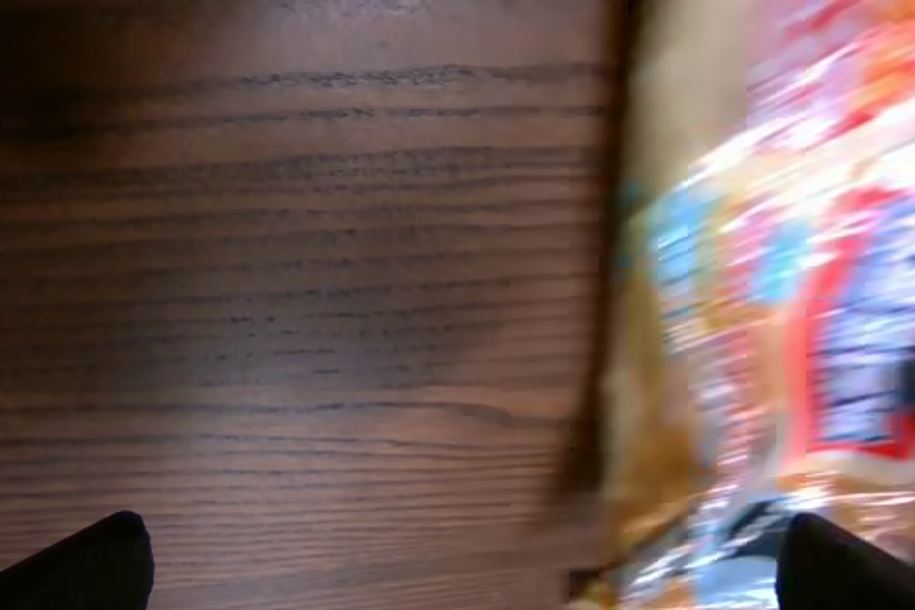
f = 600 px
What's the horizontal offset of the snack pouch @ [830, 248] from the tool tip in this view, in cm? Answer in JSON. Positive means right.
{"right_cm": 8.9}
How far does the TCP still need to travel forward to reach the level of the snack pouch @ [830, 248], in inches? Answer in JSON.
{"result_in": 2.5}
